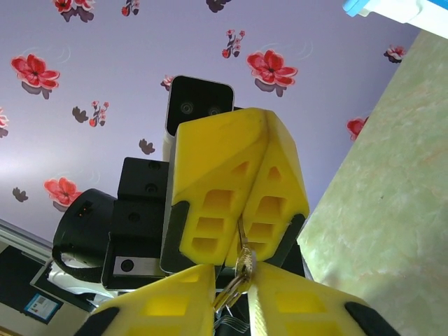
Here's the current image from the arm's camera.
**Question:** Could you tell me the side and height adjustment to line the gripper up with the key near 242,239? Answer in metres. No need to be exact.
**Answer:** right: 0.00 / up: 0.01

